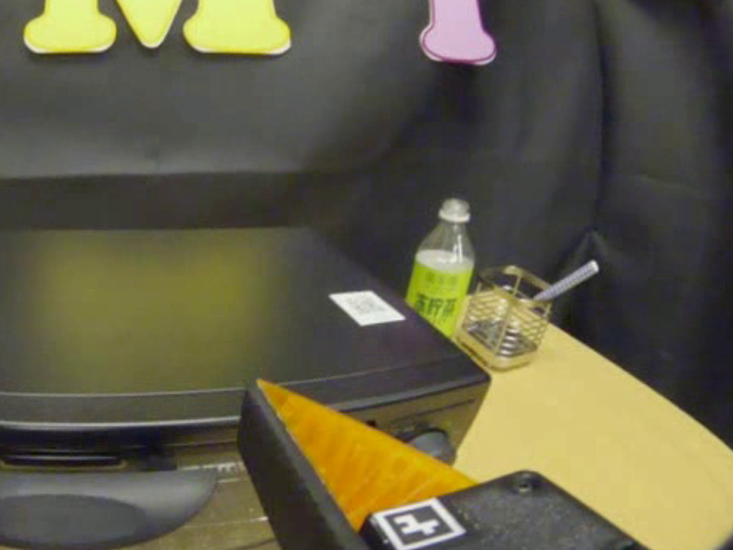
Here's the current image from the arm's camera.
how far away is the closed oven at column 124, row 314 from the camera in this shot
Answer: ~24.2 centimeters.
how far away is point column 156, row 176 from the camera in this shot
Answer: ~59.2 centimeters.
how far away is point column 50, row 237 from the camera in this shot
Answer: ~31.3 centimeters.
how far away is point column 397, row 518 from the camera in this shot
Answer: ~8.7 centimeters.
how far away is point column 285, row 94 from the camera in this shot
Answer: ~65.1 centimeters.
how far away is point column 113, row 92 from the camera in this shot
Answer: ~53.6 centimeters.
